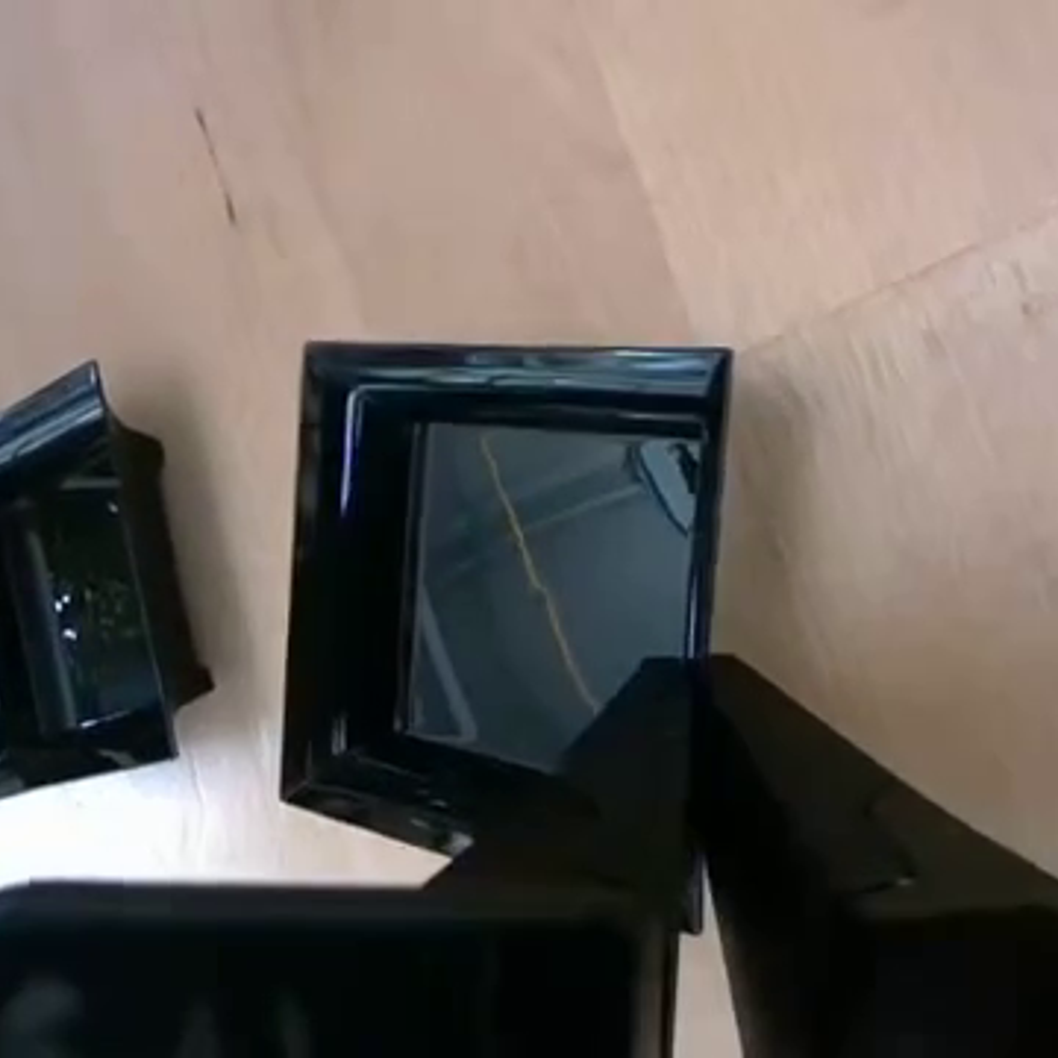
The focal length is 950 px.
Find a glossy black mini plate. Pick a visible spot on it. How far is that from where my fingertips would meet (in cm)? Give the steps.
Where the fingertips would meet: at (690, 705), depth ≈ 11.0 cm
Glossy black mini plate: at (69, 674), depth ≈ 16.0 cm
Forward = object depth - fingertip depth = 16.0 - 11.0 = 5.0 cm
Right of the fingertips ≈ -10.1 cm
Down from the fingertips ≈ 0.4 cm
Distance = √(forward² + right² + down²) = √(5.0² + (-10.1)² + 0.4²) = 11.3 cm
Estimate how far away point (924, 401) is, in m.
0.103
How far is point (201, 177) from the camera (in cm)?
15.4
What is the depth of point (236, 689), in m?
0.153
